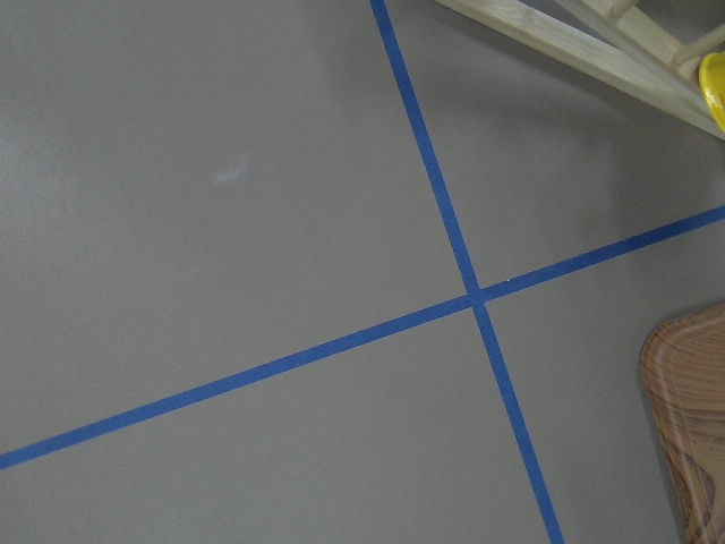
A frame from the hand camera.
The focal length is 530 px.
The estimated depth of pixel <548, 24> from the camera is 37.3 centimetres.
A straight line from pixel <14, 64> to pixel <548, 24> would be 38.1 centimetres long.
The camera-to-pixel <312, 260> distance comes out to 38.3 centimetres.
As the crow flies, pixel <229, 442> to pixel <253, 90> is 25.5 centimetres.
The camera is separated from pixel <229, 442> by 38.1 centimetres.
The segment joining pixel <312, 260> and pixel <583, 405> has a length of 22.9 centimetres.
